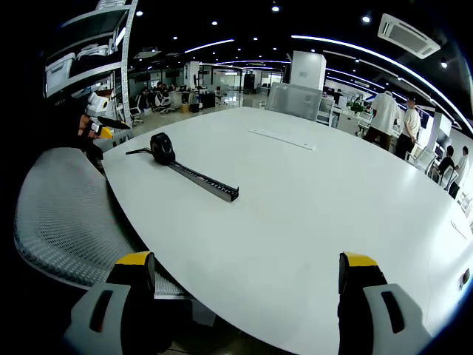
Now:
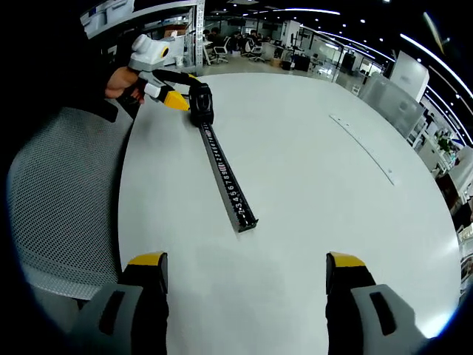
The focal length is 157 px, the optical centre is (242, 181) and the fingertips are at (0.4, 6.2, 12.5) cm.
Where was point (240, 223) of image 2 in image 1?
[230, 194]
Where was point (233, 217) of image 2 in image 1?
[222, 198]
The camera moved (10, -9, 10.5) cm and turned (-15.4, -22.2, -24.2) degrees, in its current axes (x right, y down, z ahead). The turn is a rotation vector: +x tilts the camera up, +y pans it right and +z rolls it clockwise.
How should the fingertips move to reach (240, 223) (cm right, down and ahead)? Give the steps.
Same point in image 1: (230, 194)
Lens distortion: small
Corrected for the turn = (230, 194) rotated by (15.4, 22.2, 24.2) degrees = (296, 159)
Disparity in y = 159 - 223 = -64 px
Pixels from centre = 159 - 181 = -22 px
Depth = (focal length * move down - pixels from centre * move ahead) / disparity = (157 * (-9) - (-22) * 10.5) / (-64) = (-1413 - (-231)) / (-64) = -1182 / (-64) = 18.5 cm
Right of the camera = (x - centre x) * depth / focal length = (240 - 242) * 18.5 / 157 = -0.2 cm
Down from the camera = (y - centre y) * depth / focal length = (223 - 181) * 18.5 / 157 = 4.9 cm
From the fingertips = (right, down, depth) - fingertips = (-0.2, 4.9, 18.5) - (0.4, 6.2, 12.5) = (-0.6, -1.3, 6.0) cm
Between the fingers? no
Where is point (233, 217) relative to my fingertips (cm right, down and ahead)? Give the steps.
Same point in image 1: (222, 198)
Lens distortion: small
Corrected for the turn = (222, 198) rotated by (15.4, 22.2, 24.2) degrees = (286, 159)
Disparity in y = 159 - 217 = -58 px
Pixels from centre = 159 - 181 = -22 px
Depth = (focal length * move down - pixels from centre * move ahead) / disparity = (157 * (-9) - (-22) * 10.5) / (-58) = (-1413 - (-231)) / (-58) = -1182 / (-58) = 20.4 cm
Right of the camera ≈ -1.2 cm
Down from the camera ≈ 4.8 cm
From the fingertips = (right, down, depth) - fingertips = (-1.2, 4.8, 20.4) - (0.4, 6.2, 12.5) = (-1.6, -1.4, 7.9) cm
Between the fingers? no
